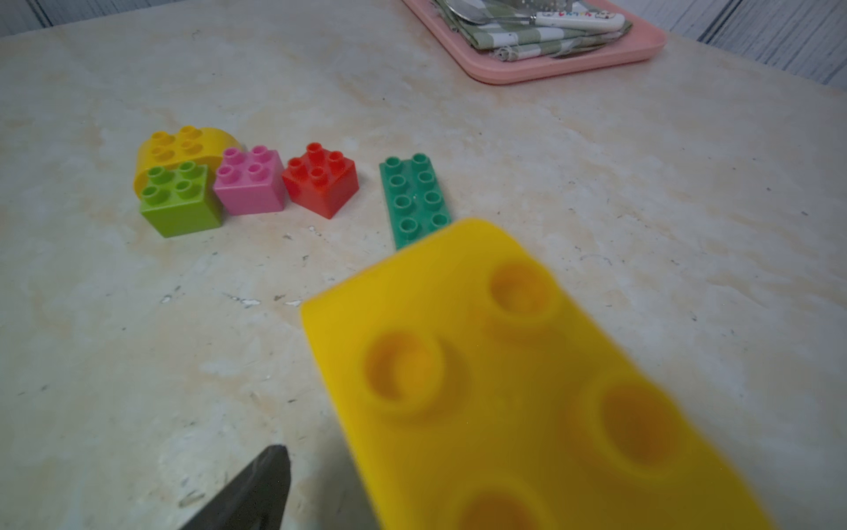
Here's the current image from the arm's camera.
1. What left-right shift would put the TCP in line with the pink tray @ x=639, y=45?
Right: 20.9cm
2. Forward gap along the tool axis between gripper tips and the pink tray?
28.7cm
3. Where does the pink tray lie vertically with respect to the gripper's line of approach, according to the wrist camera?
Up: 14.9cm
